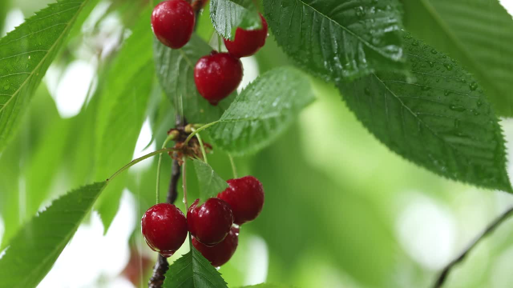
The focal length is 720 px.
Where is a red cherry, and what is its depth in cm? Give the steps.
Pixel: (164, 229)
Opposite edges: (159, 203), (169, 256)
Apparent size = √((169 - 159)² + (256 - 203)²) = 54 px
True size ≈ 2.1 cm
Distance = focal length · true size / apparent size = 720 · 2.1 / 54 = 28.0 cm
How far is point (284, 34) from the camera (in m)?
0.264
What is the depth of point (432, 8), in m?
0.350
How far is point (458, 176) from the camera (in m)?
0.256
